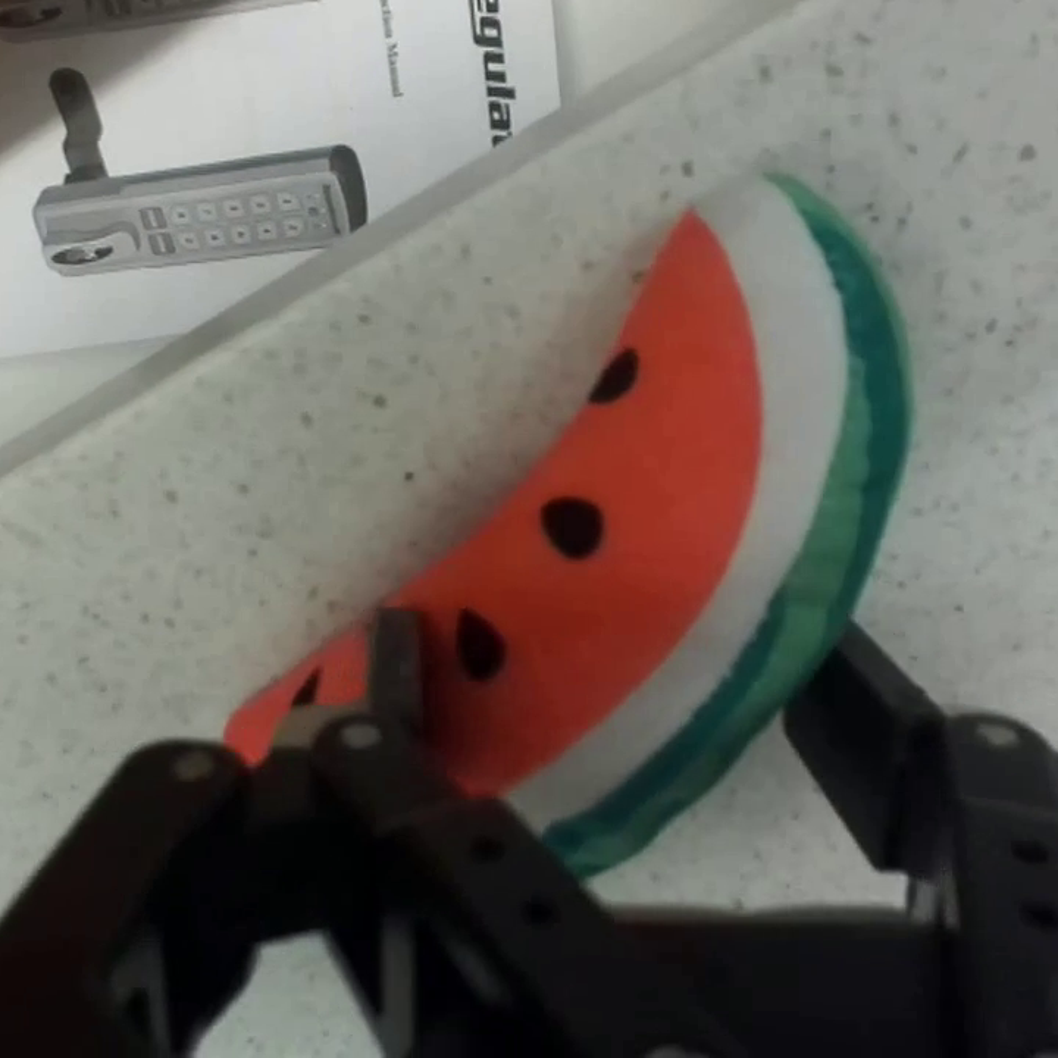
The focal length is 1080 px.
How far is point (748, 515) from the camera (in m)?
0.134
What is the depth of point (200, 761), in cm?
11.6
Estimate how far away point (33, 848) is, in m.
0.216
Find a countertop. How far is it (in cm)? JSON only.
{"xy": [47, 619], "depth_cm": 19.1}
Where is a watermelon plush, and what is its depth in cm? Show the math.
Pixel: (657, 528)
Endpoints: (566, 434), (833, 641)
Apparent span = sqrt((833 - 566)**2 + (641 - 434)**2) = 338 px
True span ~ 4.5 cm
Distance from the camera = focal length * true span / apparent span = 1080 * 4.5 / 338 = 14.4 cm
